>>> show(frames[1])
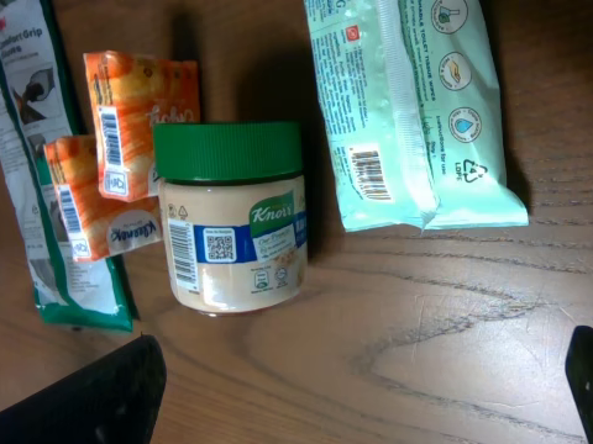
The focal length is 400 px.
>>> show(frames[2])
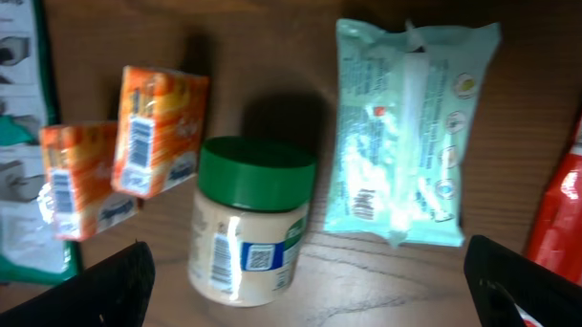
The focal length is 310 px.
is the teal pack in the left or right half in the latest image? right
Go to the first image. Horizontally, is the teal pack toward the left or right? right
